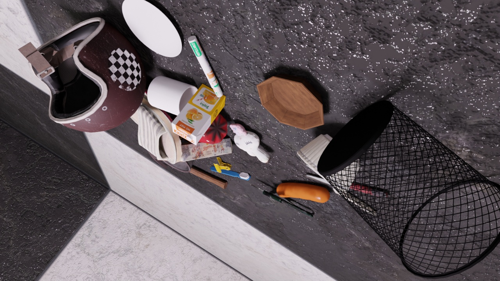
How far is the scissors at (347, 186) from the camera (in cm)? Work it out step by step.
Opposite edges: (308, 173), (374, 214)
Actual span across the line of sight ≈ 17.5 cm
Span in the image = sqrt((374 - 308)^2 + (214 - 173)^2) = 78 px
Focal length ≈ 360 px
Depth = focal length * actual span / span in the image = 360 * 17.5 / 78 = 80.8 cm
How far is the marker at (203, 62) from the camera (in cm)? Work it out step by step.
Opposite edges: (190, 36), (220, 97)
Actual span across the line of sight ≈ 13.3 cm
Span in the image = sqrt((220 - 190)^2 + (97 - 36)^2) = 68 px
Depth = focal length * actual span / span in the image = 360 * 13.3 / 68 = 70.4 cm
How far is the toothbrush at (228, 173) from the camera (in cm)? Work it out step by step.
Opposite edges: (209, 167), (250, 177)
Actual span across the line of sight ≈ 12.7 cm
Span in the image = sqrt((250 - 209)^2 + (177 - 167)^2) = 42 px
Depth = focal length * actual span / span in the image = 360 * 12.7 / 42 = 108.9 cm
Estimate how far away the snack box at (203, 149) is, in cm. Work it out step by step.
Opposite edges: (181, 153), (231, 145)
Actual span across the line of sight ≈ 13.1 cm
Span in the image = sqrt((231 - 181)^2 + (153 - 145)^2) = 51 px
Depth = focal length * actual span / span in the image = 360 * 13.1 / 51 = 92.5 cm
